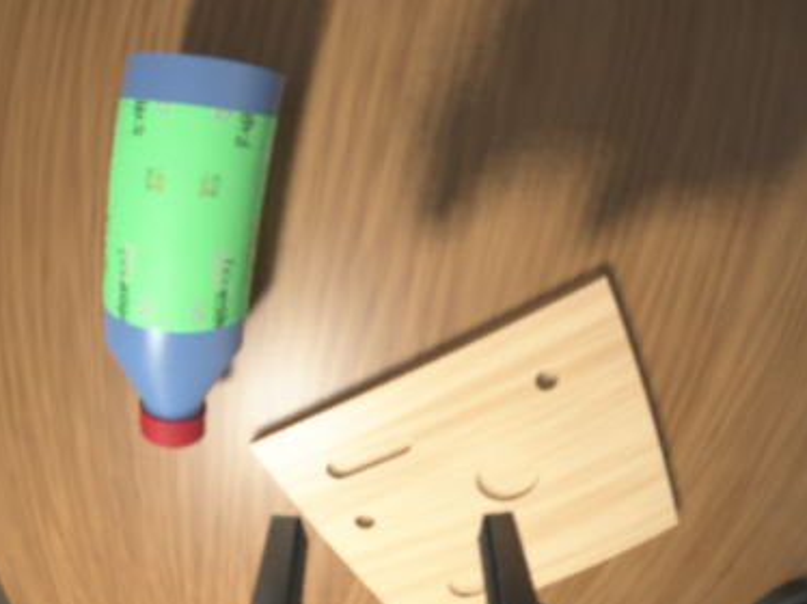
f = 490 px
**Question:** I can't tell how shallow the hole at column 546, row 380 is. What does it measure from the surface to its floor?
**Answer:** approximately 6 mm

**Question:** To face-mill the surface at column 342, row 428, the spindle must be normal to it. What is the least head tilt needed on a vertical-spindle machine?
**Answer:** approximately 0 degrees

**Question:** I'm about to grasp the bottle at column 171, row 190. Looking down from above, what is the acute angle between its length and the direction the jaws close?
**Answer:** approximately 77 degrees

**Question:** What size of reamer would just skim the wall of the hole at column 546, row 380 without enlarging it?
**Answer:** approximately 11 mm

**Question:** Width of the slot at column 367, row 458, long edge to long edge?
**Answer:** approximately 12 mm

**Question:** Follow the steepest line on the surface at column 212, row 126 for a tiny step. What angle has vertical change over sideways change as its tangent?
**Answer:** approximately 35 degrees

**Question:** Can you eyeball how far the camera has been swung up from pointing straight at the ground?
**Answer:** approximately 18 degrees

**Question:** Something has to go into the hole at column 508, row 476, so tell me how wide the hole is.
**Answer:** approximately 32 mm

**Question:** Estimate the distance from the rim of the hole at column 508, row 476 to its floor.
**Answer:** approximately 3 mm

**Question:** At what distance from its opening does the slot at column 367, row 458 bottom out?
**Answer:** approximately 4 mm

